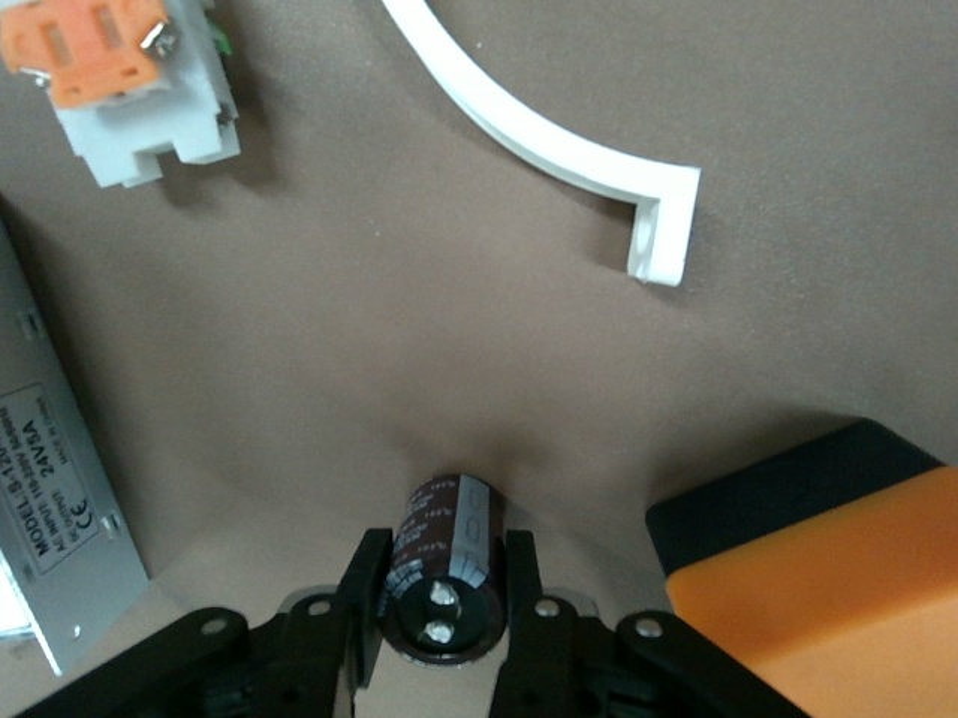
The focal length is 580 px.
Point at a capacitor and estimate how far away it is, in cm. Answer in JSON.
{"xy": [443, 591], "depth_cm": 13.2}
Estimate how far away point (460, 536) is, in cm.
14.1
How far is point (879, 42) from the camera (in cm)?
13.2
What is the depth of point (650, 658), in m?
0.101
